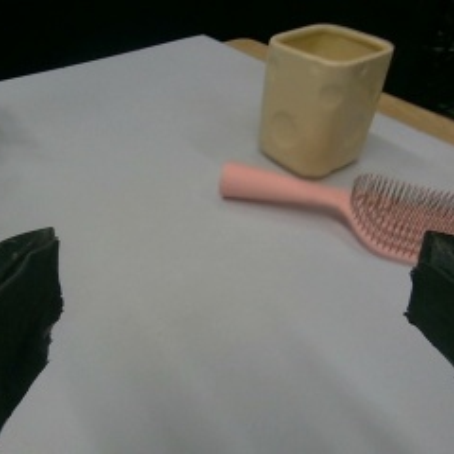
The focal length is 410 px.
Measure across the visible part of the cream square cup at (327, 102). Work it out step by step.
Actual size ≈ 9.9 cm
Endpoints: (264, 85), (373, 116)
Size in pixels = √((373 - 264)² + (116 - 85)²) = 113 px
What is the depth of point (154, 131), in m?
0.444
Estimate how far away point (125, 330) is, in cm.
25.9
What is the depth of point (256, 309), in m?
0.271
